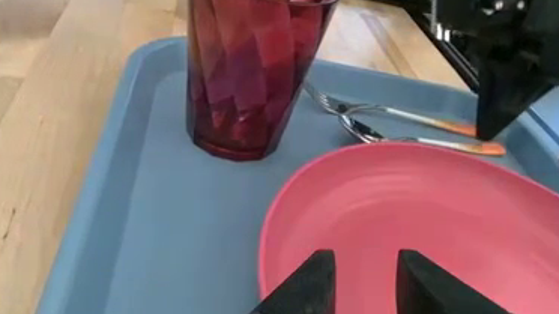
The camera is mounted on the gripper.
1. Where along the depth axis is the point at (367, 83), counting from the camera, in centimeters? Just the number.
45.6
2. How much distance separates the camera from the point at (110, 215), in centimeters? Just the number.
25.5
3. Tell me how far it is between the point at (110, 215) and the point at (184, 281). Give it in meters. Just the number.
0.051
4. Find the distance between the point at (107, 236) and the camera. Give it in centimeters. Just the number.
24.5
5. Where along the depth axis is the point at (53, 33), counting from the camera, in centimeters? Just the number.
42.5
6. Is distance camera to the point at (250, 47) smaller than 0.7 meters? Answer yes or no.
Yes
